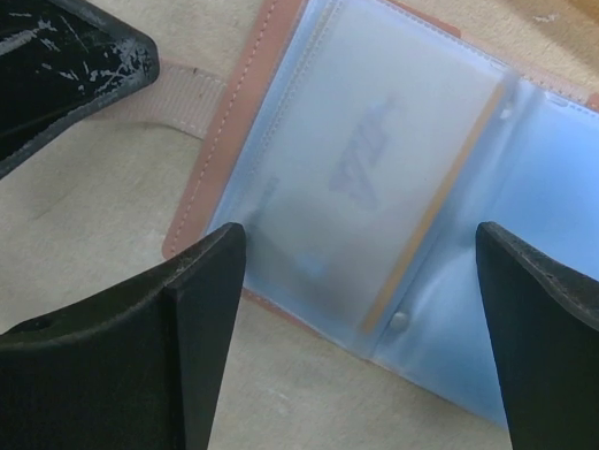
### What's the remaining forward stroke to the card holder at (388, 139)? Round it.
2 centimetres or so.

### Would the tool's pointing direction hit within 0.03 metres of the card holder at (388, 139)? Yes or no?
Yes.

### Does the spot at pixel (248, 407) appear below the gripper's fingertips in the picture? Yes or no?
Yes.

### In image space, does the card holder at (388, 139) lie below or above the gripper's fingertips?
The card holder at (388, 139) appears above the gripper's fingertips in the photo.

